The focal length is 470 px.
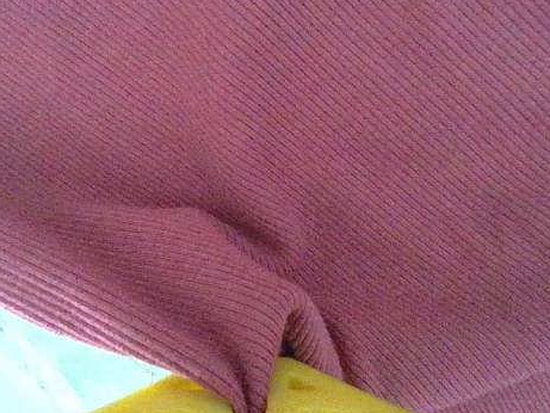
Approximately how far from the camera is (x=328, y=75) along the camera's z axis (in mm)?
99

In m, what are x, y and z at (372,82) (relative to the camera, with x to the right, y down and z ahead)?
(0.020, -0.026, 0.099)

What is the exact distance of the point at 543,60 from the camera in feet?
0.32

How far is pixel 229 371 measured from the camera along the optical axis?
73 mm

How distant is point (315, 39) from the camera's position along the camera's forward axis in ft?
0.32

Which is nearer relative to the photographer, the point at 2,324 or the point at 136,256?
the point at 136,256

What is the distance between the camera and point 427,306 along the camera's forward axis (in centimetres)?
10.9

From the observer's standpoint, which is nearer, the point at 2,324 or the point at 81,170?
the point at 81,170

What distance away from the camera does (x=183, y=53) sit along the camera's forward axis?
10.0 centimetres

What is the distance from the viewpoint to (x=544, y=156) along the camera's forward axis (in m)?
0.10

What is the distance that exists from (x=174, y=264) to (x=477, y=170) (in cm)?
6.7

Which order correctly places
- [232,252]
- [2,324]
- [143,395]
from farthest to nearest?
[2,324] > [232,252] > [143,395]

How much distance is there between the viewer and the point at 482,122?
101 mm

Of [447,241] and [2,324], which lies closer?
[447,241]

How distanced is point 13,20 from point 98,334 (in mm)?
72

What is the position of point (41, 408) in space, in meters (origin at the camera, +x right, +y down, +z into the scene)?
(-0.076, 0.066, 0.145)

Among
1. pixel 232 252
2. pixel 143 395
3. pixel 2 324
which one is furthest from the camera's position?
pixel 2 324

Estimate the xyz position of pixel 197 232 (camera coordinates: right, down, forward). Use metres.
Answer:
(-0.016, 0.005, 0.095)

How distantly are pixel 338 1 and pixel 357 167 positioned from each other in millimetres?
34

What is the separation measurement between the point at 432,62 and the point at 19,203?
0.09 metres

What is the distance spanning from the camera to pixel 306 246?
0.10m

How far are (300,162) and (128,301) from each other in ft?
0.15

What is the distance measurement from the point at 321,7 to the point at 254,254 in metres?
0.05
